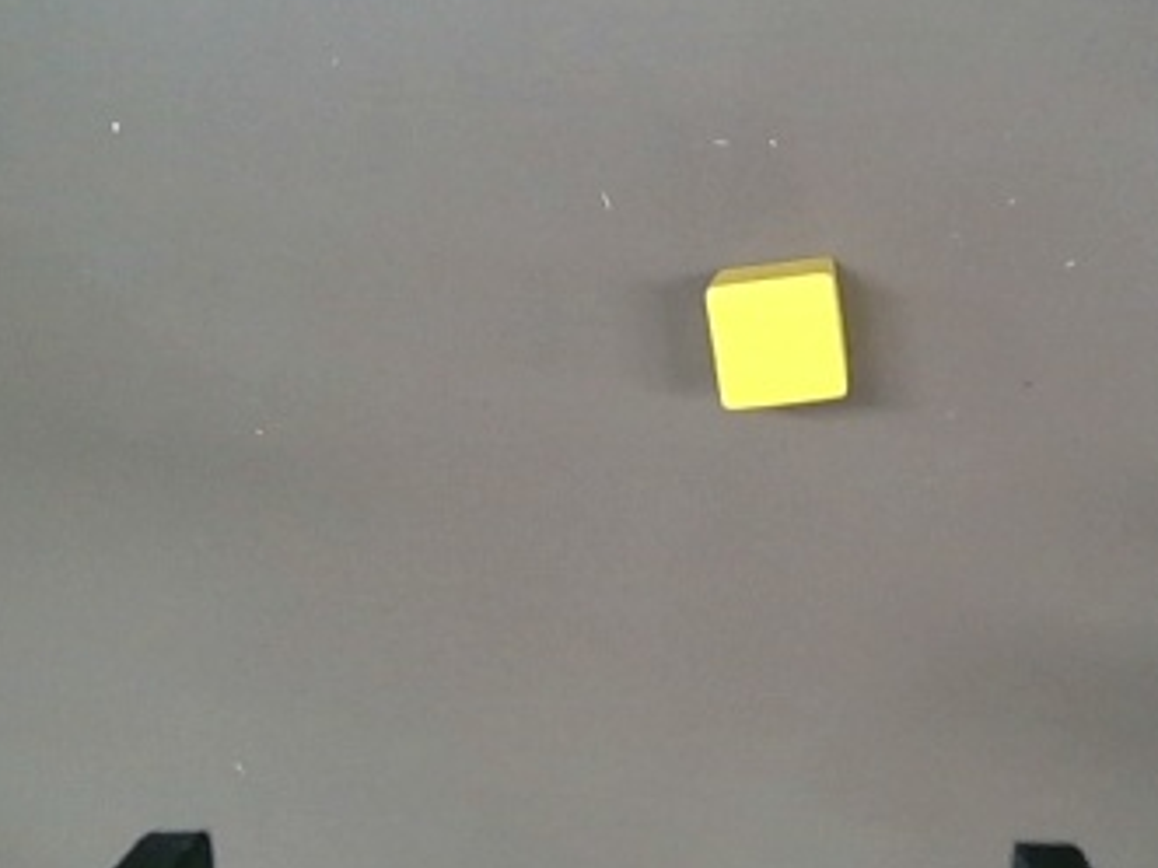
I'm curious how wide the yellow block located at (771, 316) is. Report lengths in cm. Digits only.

4.9

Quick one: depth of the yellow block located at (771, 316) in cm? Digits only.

52.3

